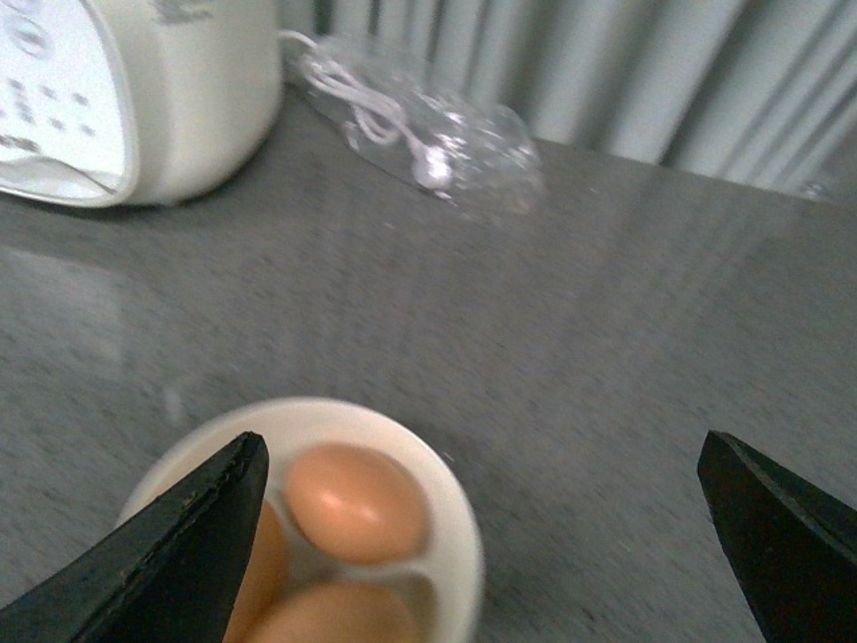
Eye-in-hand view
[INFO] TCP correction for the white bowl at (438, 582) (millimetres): left 5 and down 106
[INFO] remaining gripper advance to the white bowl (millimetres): 44
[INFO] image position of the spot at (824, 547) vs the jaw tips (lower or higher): lower
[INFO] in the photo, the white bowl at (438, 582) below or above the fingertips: below
